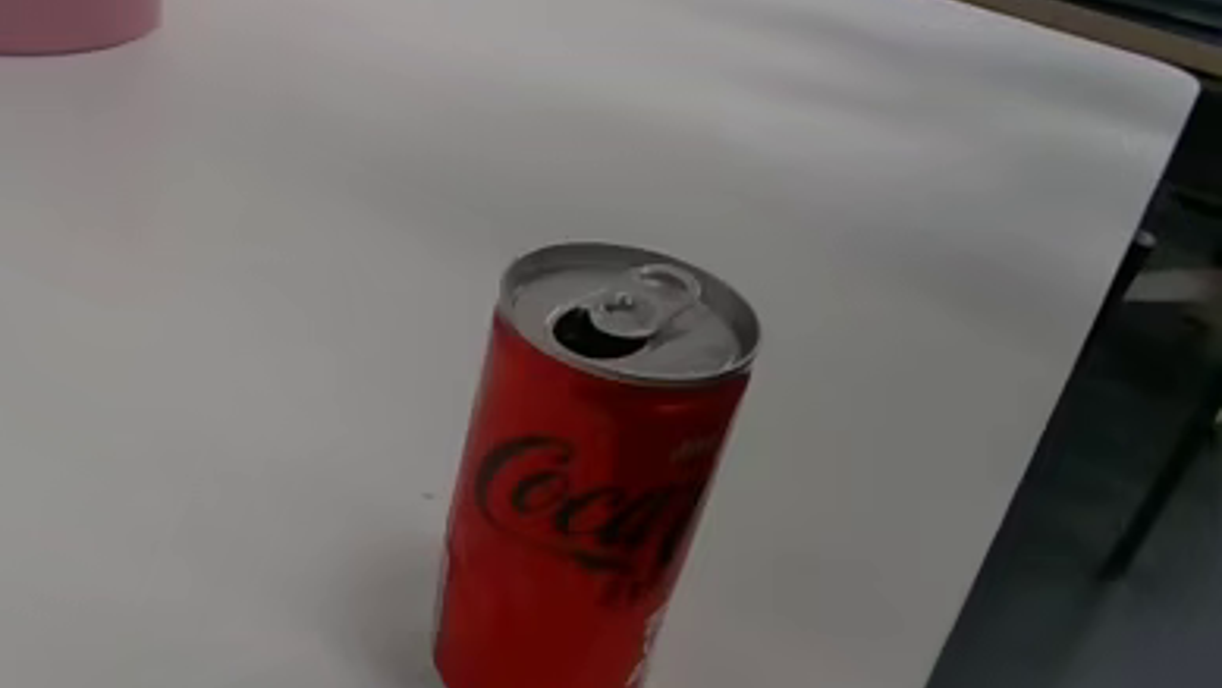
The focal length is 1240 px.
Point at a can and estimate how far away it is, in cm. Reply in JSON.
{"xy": [601, 413], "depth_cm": 22.5}
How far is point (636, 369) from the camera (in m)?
0.226
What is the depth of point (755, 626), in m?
0.323
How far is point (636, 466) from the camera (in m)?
0.231
